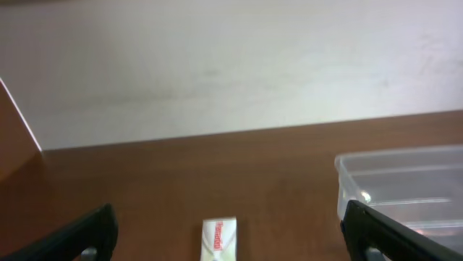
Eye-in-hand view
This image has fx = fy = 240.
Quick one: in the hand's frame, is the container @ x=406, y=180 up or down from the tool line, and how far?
Down 6.3 inches
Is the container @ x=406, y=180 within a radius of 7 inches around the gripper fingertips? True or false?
False
